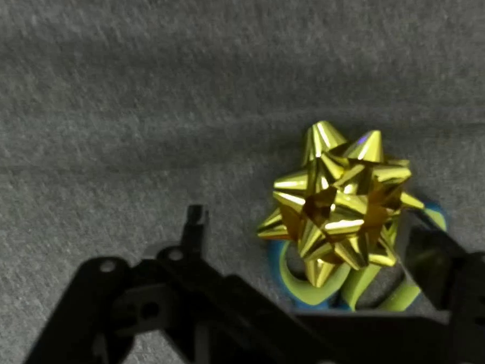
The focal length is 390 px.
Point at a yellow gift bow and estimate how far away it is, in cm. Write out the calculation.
Pixel: (342, 199)
Edges: (305, 268), (382, 148)
Size in the image = √((382 − 305)² + (268 − 148)²) = 143 px
True size ≈ 6.4 cm
Depth = focal length × true size ÷ size in the image = 390 × 6.4 ÷ 143 = 17.5 cm
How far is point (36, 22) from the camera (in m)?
0.15
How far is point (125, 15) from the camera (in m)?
0.16
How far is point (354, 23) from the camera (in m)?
0.17
